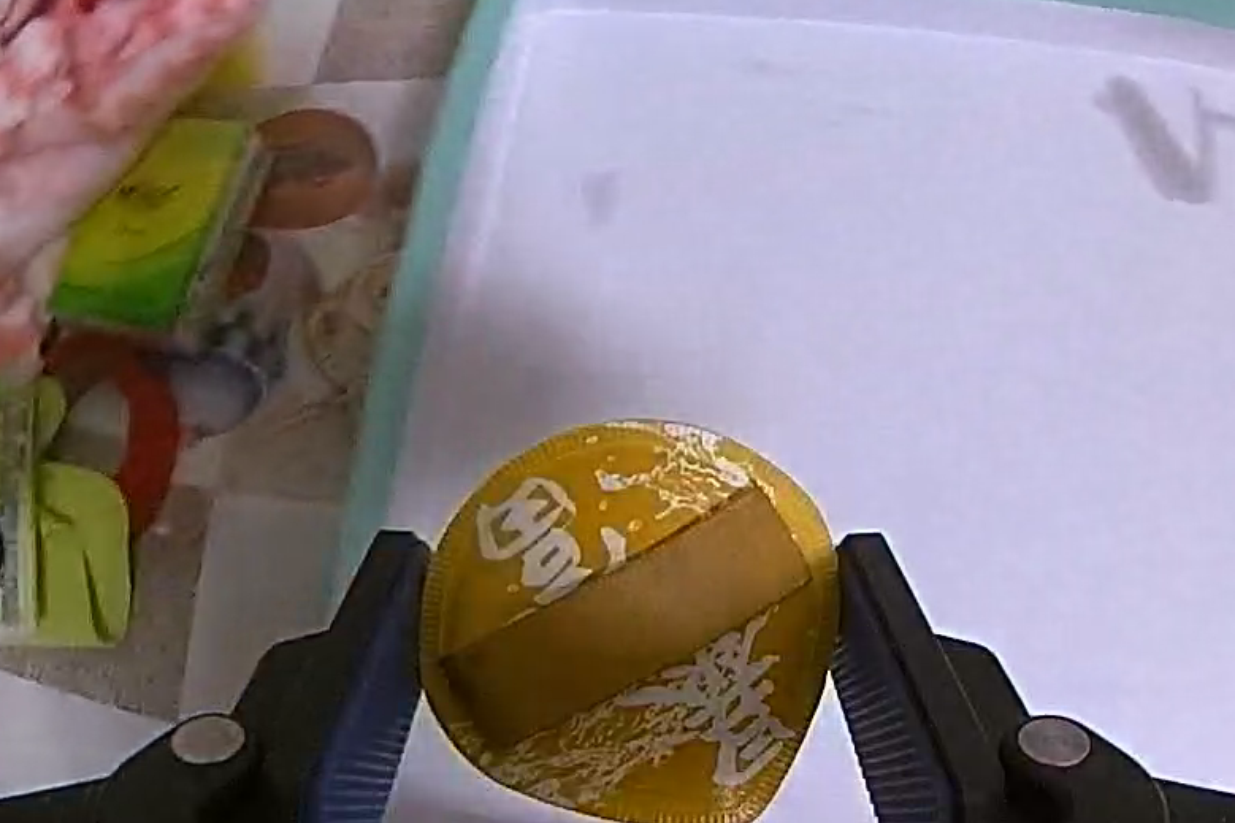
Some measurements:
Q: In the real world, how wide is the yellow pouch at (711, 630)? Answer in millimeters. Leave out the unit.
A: 49
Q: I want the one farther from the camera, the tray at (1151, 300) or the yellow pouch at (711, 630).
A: tray
